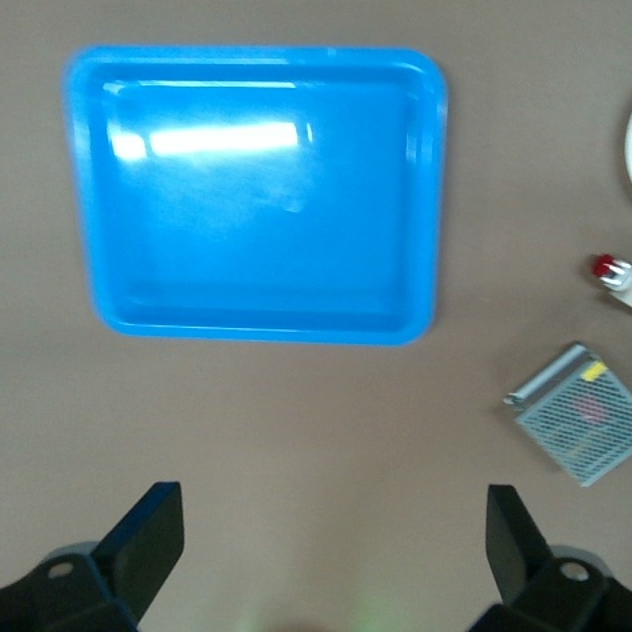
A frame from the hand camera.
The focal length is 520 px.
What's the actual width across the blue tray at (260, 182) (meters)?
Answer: 0.34 m
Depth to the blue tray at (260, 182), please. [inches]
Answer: 20 in
